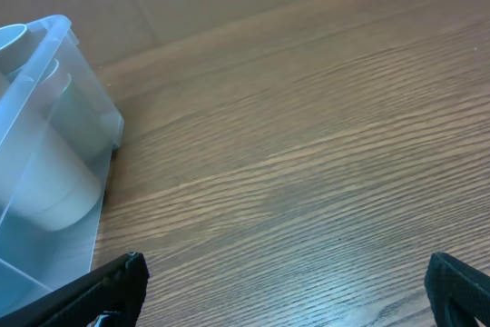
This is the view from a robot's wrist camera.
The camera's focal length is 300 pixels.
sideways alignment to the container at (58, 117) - Left by 21 centimetres
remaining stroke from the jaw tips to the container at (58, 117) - 19 centimetres
